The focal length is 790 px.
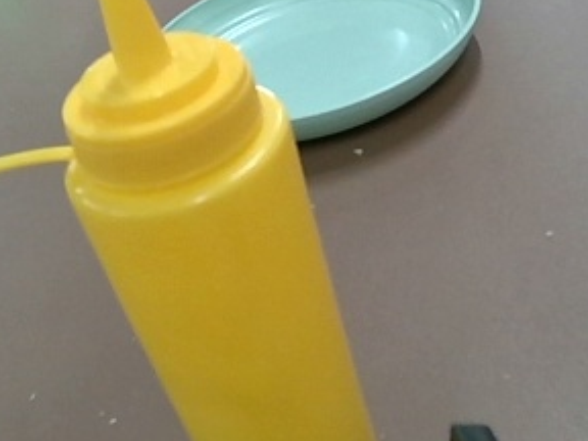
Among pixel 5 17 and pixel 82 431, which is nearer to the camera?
pixel 82 431

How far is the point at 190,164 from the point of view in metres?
0.142

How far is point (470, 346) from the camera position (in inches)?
10.83

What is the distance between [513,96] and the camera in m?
0.383

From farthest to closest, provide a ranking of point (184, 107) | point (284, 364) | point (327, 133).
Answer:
1. point (327, 133)
2. point (284, 364)
3. point (184, 107)

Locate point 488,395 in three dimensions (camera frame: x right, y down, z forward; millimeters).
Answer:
(62, 55, 258)

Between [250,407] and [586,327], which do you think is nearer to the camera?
[250,407]

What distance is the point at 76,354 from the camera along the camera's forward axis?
318 mm

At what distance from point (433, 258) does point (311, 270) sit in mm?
151

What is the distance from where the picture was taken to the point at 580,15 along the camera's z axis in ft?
1.406

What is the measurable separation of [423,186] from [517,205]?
0.139 ft

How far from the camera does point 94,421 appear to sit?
0.951 ft

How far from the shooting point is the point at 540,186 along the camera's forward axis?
328mm

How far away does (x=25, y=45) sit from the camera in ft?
1.960

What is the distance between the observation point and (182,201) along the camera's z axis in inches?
5.65

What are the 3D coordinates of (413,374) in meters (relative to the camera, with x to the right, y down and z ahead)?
(0.040, 0.051, 0.272)

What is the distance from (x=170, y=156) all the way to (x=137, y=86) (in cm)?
1.4

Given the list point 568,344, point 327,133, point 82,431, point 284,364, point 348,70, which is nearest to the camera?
point 284,364

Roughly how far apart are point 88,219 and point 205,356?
3.9 centimetres

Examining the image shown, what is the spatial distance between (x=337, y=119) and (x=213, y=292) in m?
0.223

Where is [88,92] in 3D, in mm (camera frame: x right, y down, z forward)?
(-38, -24, 145)

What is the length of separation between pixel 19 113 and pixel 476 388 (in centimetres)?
36.1

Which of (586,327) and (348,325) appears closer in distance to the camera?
(586,327)
